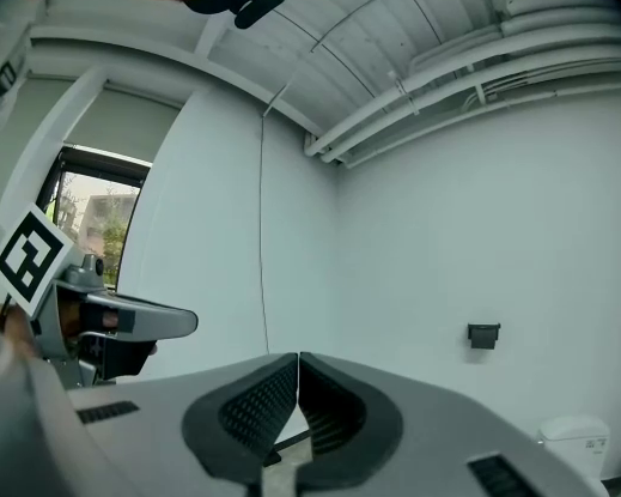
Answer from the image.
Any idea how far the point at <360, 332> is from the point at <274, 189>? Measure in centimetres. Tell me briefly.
The point at <360, 332> and the point at <274, 189> sit about 132.2 cm from each other.
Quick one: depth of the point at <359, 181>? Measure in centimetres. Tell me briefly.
From the lens, the point at <359, 181> is about 174.4 cm away.
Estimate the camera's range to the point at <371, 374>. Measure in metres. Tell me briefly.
In this image, the depth of the point at <371, 374> is roughly 0.075 m.
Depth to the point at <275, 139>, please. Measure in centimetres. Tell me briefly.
The point at <275, 139> lies at roughly 148.0 cm from the camera.
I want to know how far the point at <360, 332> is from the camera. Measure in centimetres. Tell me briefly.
From the lens, the point at <360, 332> is about 134.0 cm away.
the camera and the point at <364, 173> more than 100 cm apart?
yep
